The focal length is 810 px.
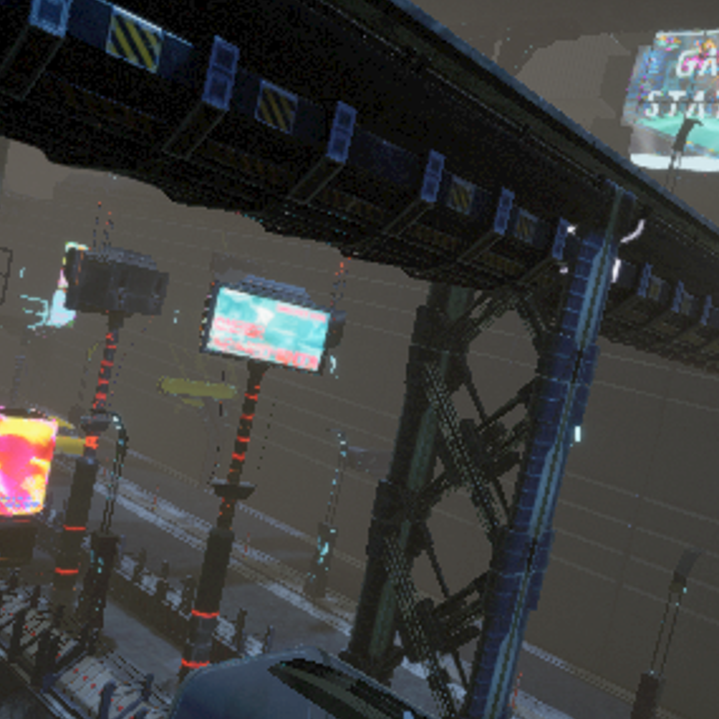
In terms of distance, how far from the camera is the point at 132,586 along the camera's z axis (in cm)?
2348

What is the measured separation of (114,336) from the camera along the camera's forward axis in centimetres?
2320

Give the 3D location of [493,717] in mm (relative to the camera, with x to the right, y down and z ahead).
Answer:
(2122, 5632, 12125)

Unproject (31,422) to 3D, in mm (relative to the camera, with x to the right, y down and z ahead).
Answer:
(-13389, 2843, 37108)

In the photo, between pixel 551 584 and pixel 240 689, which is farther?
pixel 551 584

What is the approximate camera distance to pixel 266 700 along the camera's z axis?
10.7 metres

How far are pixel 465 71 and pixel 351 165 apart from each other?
1695 mm

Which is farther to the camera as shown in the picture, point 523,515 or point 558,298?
point 558,298

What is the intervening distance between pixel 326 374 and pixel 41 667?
18.5 metres

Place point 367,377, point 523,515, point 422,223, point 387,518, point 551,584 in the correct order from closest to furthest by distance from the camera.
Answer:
point 422,223, point 523,515, point 387,518, point 551,584, point 367,377

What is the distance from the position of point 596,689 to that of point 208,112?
2155cm

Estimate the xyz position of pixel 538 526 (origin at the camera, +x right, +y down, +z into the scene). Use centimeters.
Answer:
(279, 258, 1200)

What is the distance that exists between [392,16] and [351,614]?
69.9ft

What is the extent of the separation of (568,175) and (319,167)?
392cm

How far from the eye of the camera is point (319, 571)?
87.7 ft

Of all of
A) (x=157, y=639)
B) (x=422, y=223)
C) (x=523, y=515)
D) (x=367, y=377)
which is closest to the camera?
(x=422, y=223)

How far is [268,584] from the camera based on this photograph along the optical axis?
27.5 m

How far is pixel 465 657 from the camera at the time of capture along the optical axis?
23.9 metres

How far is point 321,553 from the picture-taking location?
27.0 metres

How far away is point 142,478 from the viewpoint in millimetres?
38953

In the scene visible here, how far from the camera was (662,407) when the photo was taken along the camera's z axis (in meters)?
23.8

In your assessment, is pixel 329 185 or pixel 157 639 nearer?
pixel 329 185

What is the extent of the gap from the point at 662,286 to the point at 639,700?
426 inches
